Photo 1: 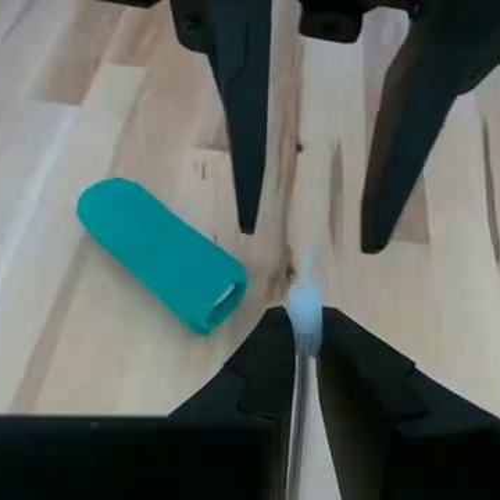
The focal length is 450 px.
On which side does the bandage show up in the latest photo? Left.
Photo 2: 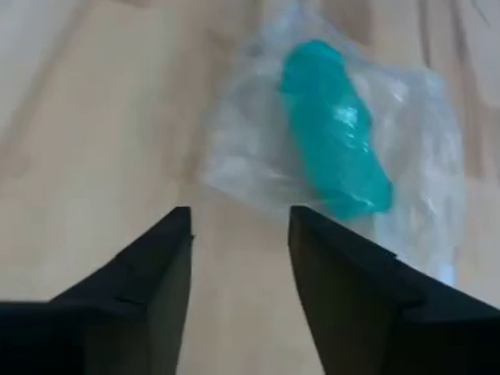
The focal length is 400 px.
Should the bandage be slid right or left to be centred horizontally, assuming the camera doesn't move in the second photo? Left.
